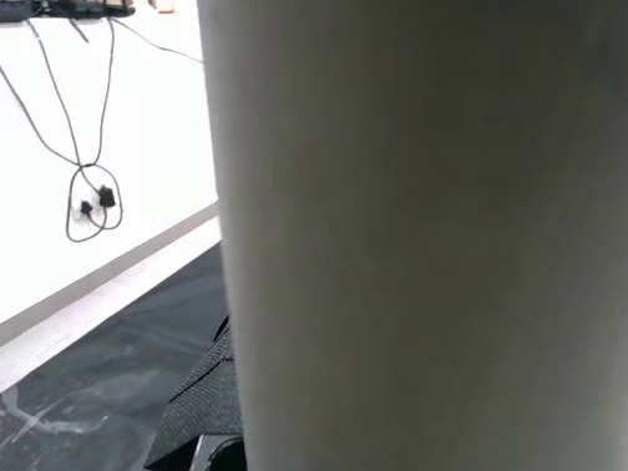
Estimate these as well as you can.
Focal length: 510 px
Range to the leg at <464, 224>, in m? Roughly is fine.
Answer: 0.05 m.
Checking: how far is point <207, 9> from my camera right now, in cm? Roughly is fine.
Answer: 5 cm.
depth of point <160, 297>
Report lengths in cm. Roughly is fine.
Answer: 37 cm.
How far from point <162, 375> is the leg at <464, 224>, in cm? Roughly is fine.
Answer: 28 cm.
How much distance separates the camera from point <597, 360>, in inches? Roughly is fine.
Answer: 2 in.
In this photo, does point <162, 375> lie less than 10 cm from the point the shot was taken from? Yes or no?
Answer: No.
